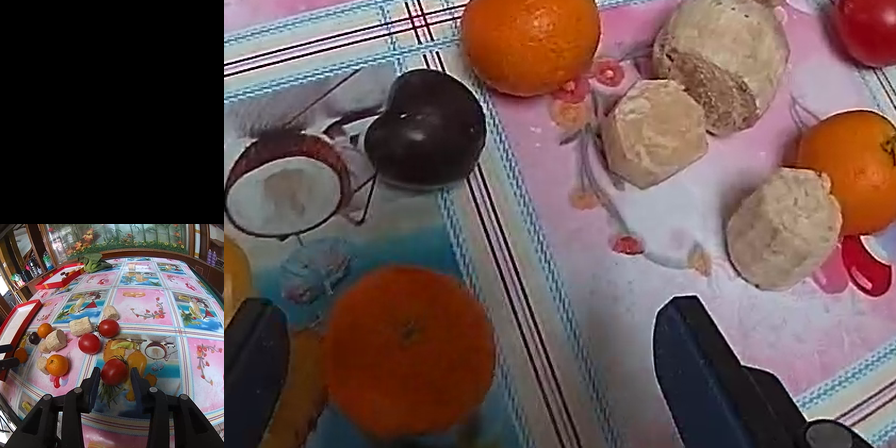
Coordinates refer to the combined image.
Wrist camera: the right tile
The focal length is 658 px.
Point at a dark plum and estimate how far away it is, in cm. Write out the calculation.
Position in the image: (425, 140)
Edges: (397, 187), (460, 81)
Size in pixels = √((460 − 397)² + (187 − 81)²) = 123 px
Physical size ≈ 2.9 cm
Depth = focal length × physical size ÷ size in pixels = 658 × 2.9 ÷ 123 = 15.5 cm
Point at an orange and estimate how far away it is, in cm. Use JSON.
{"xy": [409, 348], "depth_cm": 11.9}
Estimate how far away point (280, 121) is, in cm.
17.2
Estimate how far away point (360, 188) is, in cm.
16.4
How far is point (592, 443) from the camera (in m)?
0.138
